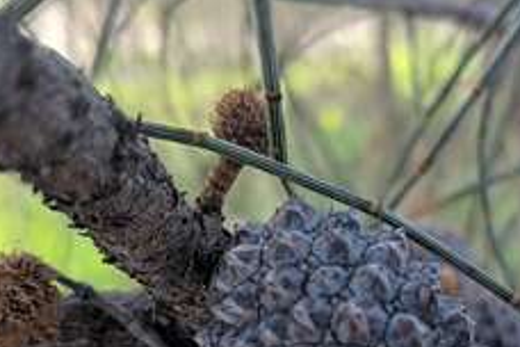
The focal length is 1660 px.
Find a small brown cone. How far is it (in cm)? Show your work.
Location: (240, 133)
Edges: (210, 211), (252, 90)
Span in the image = √((252 - 210)² + (211 - 90)²) = 128 px
True span ≈ 1.2 cm
Depth = focal length × true span / span in the image = 1660 × 1.2 / 128 = 15.6 cm
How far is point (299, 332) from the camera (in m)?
0.141
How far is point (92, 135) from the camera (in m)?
0.129
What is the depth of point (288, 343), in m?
0.141
